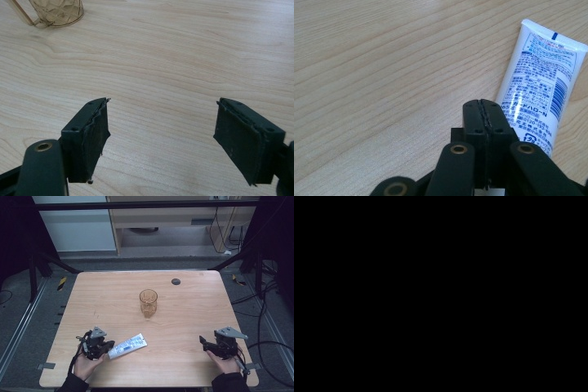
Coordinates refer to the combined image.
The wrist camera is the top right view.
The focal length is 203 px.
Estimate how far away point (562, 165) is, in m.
0.138
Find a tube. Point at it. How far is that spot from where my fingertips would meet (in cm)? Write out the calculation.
Where the fingertips would meet: at (475, 119), depth ≈ 11.4 cm
Tube: at (541, 82), depth ≈ 13.6 cm
Forward = object depth − fingertip depth = 13.6 − 11.4 = 2.2 cm
Right of the fingertips ≈ 4.7 cm
Down from the fingertips ≈ -2.3 cm
Straight-line distance = √(forward² + right² + down²) = √(2.2² + 4.7² + (-2.3)²) = 5.7 cm
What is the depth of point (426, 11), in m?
0.183
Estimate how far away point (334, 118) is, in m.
0.137
